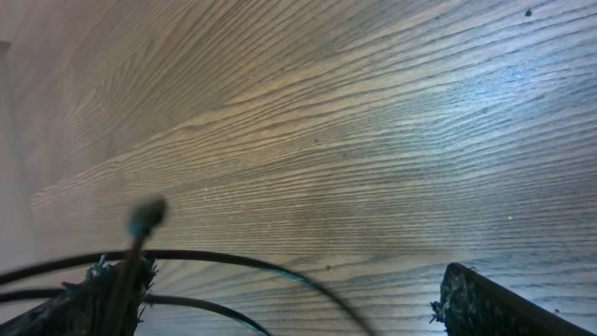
Q1. How far is the spot at x=273, y=279 from where the picture was taken?
A1. 0.299 m

Q2. What distance separates the spot at x=270, y=237 from the spot at x=312, y=67?
A2. 0.163 m

Q3. Is the camera closer to the spot at x=144, y=35 than to the spot at x=312, y=67? Reply YES or NO.
A3. NO

Q4. Camera-to-spot at x=441, y=84 range?
A4. 0.198 m

Q5. Measure the straight-line distance from the spot at x=144, y=35 to the spot at x=244, y=150.
A5. 0.235 m

Q6. What is the Euclidean distance between the spot at x=273, y=279 and the spot at x=441, y=84?
A6. 0.227 m

Q7. Report the depth value at the spot at x=244, y=150.
A7. 0.307 m

Q8. So how far away from us is the spot at x=345, y=36 in this picture?
A8. 0.234 m

